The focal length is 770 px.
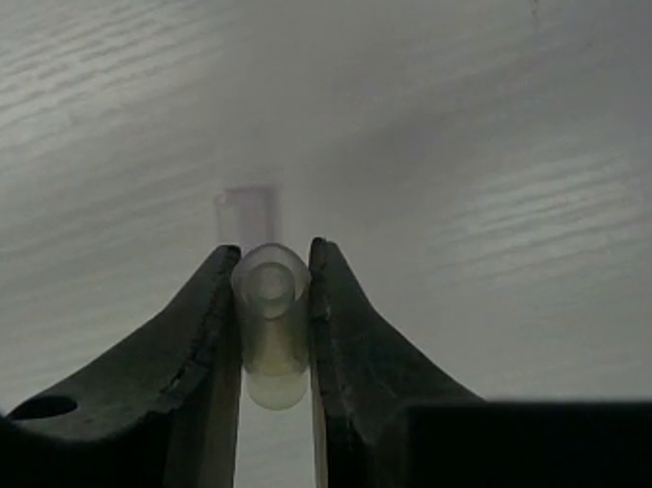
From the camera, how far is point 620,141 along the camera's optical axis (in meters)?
0.187

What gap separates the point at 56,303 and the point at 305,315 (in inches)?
4.11

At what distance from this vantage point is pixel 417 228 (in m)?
0.196

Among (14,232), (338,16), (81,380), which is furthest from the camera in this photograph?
(14,232)

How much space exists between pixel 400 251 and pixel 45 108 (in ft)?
0.318

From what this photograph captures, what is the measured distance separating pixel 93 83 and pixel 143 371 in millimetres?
117

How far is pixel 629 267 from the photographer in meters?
0.198

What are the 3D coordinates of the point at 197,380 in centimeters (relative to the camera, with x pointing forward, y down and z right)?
(8.5, 1.5, -1.4)

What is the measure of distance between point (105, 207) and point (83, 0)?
0.172 ft

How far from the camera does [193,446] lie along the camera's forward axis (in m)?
0.076

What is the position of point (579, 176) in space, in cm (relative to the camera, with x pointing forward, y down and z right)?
(19.0, -1.7, 6.3)

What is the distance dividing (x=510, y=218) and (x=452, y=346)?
0.038 m

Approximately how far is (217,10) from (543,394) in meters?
0.132

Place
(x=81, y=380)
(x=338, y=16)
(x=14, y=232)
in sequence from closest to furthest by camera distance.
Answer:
(x=81, y=380)
(x=338, y=16)
(x=14, y=232)

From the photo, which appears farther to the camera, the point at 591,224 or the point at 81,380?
the point at 591,224

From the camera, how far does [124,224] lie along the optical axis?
19.8 centimetres

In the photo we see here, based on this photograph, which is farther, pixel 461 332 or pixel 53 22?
pixel 461 332

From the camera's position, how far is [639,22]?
0.580ft

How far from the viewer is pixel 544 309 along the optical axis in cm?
20.3

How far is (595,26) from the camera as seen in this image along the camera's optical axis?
0.177m

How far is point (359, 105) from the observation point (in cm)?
18.5

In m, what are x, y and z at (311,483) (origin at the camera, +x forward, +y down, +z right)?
(0.223, 0.067, -0.004)
